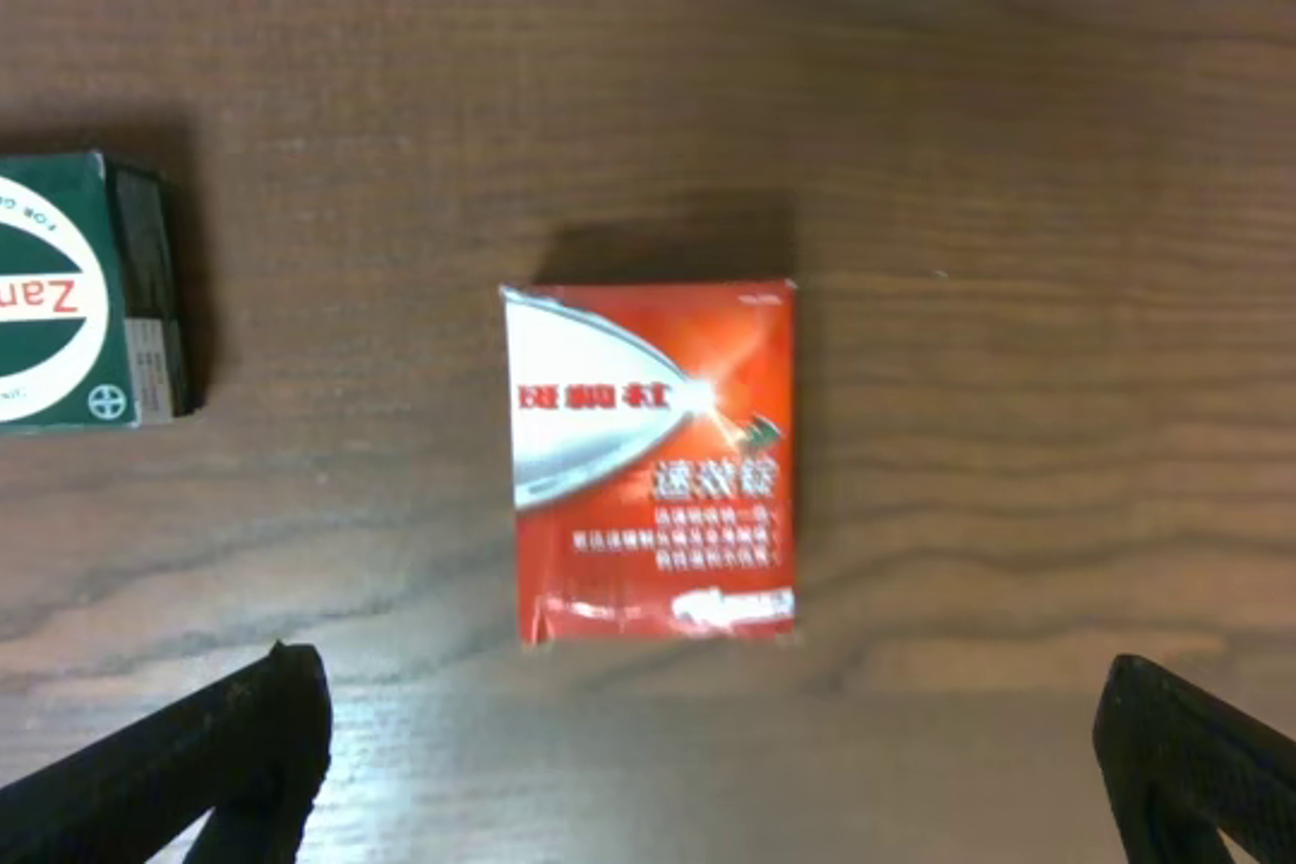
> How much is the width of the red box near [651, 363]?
0.065m
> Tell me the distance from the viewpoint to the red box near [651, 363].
0.183m
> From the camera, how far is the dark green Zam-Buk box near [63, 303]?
0.176m
